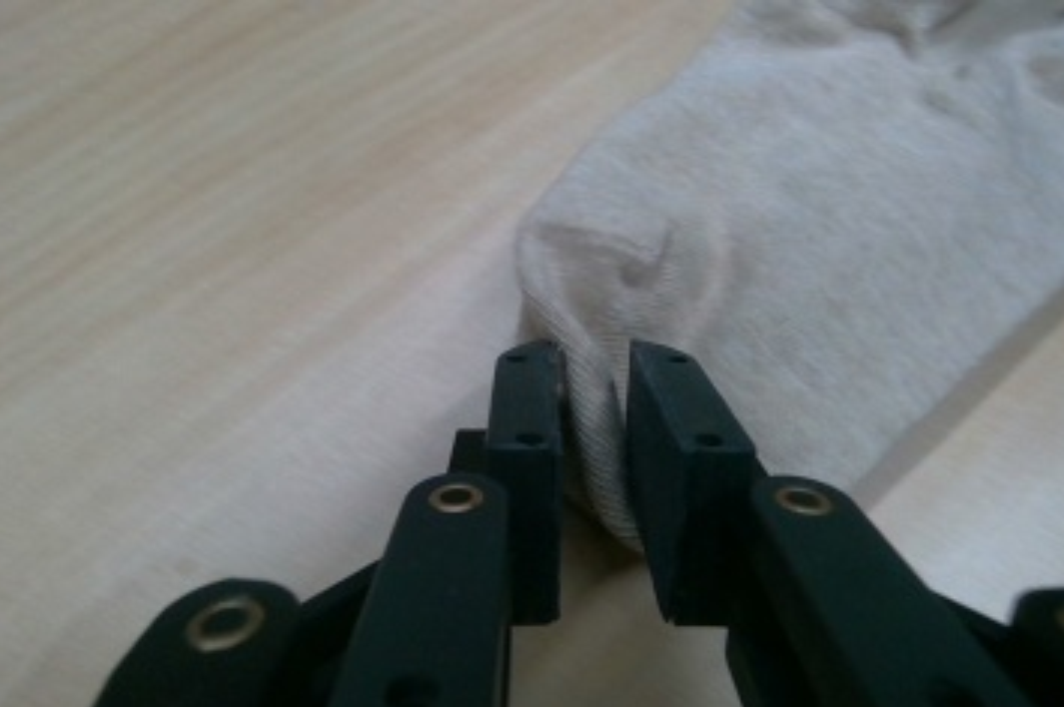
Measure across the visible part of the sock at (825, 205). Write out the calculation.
Actual size ~ 9.1 cm
Edge pixels: (687, 67), (993, 372)
Apparent size = sqrt((993 - 687)**2 + (372 - 67)**2) = 432 px
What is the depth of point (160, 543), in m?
0.11
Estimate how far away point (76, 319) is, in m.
0.13
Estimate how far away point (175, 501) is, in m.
0.12
